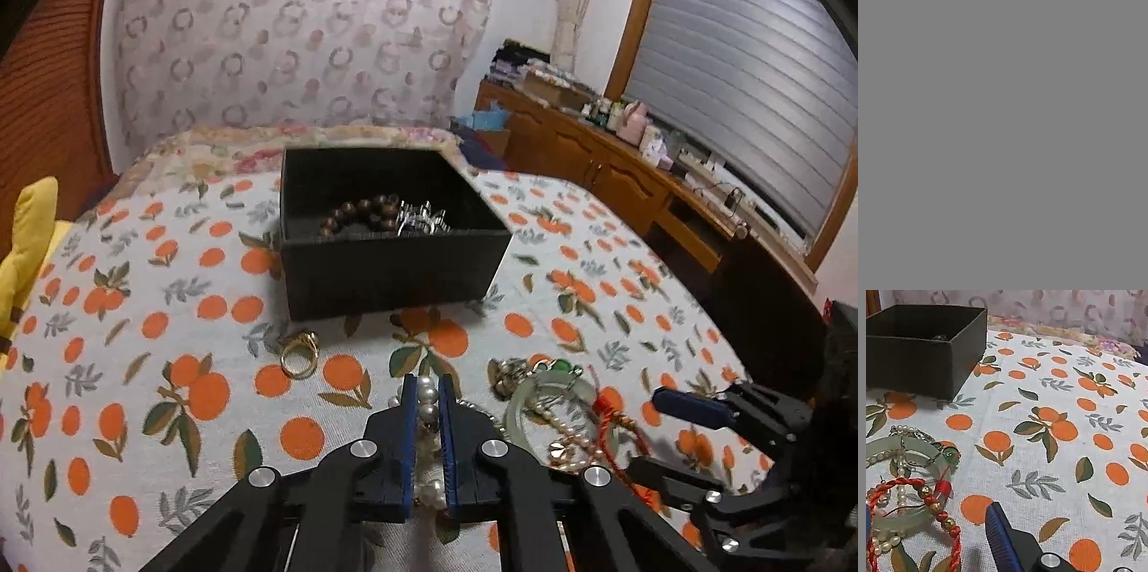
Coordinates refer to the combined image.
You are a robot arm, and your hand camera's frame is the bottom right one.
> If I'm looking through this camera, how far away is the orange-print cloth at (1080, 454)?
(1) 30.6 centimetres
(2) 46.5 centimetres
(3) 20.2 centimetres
3
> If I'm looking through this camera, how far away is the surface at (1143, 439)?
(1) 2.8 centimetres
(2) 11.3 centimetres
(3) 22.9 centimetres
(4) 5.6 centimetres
3
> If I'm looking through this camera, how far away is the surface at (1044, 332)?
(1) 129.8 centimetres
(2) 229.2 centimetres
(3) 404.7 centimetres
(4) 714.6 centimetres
1
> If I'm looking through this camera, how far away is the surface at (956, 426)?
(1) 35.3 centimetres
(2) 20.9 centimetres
2
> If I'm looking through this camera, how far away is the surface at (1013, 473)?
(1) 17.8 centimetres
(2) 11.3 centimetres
1
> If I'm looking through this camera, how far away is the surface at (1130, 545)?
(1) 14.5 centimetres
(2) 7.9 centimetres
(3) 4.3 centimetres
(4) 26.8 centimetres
1
